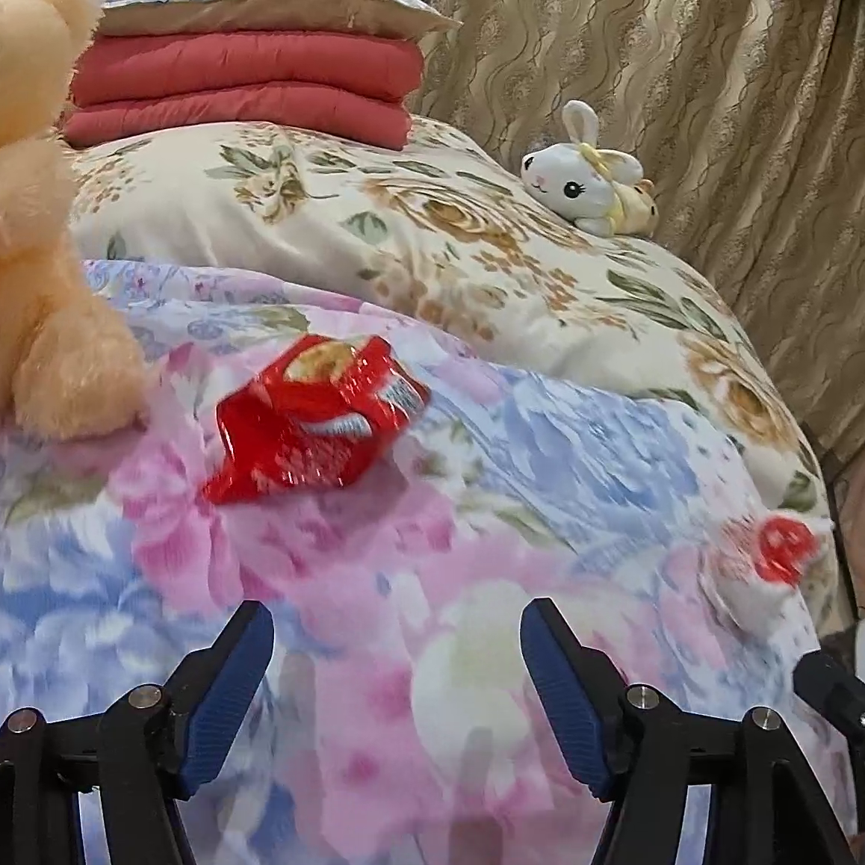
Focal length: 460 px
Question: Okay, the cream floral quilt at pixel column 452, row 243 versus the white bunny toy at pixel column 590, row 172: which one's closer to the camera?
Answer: the cream floral quilt

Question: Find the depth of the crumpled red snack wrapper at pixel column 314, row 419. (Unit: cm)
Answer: about 14.0 cm

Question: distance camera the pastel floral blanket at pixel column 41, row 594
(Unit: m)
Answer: about 0.120 m

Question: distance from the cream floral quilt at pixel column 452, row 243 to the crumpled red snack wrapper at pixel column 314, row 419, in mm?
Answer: about 305 mm

